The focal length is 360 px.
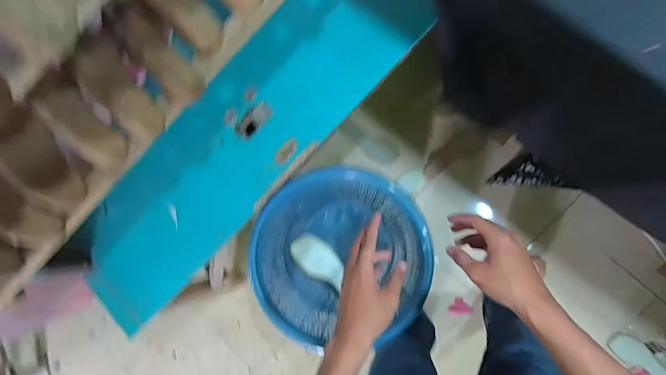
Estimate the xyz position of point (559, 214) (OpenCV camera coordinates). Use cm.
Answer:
(80.5, 9.5, 124.4)

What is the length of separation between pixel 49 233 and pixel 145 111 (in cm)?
25.6

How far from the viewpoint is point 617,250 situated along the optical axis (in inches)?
47.77

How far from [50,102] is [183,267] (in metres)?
0.473

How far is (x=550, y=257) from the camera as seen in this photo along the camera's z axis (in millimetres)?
1253

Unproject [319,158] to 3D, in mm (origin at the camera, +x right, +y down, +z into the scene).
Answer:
(-50, -110, 1349)

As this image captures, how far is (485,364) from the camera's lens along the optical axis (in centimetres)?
72.9

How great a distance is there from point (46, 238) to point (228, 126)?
0.389m

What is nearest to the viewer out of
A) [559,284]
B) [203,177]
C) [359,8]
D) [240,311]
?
[359,8]

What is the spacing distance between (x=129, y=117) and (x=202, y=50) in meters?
0.138

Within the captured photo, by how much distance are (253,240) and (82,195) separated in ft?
1.067

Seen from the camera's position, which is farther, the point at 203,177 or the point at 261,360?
the point at 261,360

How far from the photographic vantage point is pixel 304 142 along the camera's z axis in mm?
834

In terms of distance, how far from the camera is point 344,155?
1.386 meters

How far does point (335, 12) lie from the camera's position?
771 millimetres

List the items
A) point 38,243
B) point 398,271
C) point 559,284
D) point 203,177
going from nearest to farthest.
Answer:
point 398,271
point 38,243
point 203,177
point 559,284

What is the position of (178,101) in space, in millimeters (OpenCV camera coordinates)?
(-224, -124, 532)

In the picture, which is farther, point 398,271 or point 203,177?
point 203,177

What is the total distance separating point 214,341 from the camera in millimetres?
1450

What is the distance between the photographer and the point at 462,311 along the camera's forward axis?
1.265 m

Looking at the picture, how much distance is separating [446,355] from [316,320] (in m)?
0.620

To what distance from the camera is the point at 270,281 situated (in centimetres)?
82.7

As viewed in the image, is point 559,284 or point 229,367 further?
point 229,367
